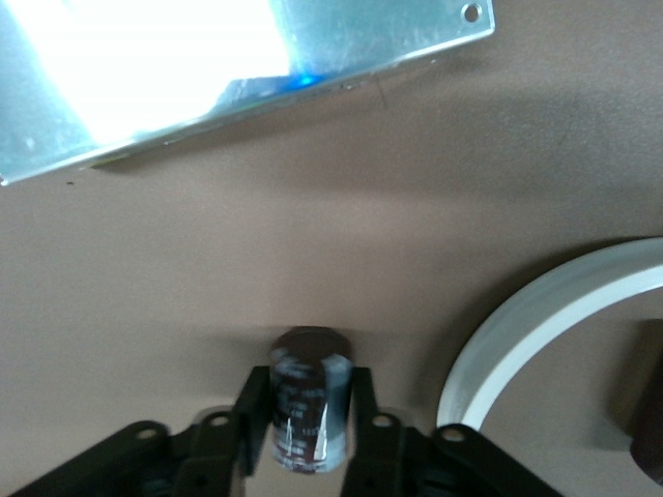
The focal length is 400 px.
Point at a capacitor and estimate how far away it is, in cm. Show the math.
Position in the image: (308, 415)
Edges: (311, 327), (311, 473)
Apparent span = 473 - 327 = 146 px
Actual span ≈ 5.2 cm
Distance = focal length × actual span / apparent span = 400 × 5.2 / 146 = 14.2 cm
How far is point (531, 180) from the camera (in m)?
0.139
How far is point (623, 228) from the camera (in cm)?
14.4
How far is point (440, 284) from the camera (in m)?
0.153
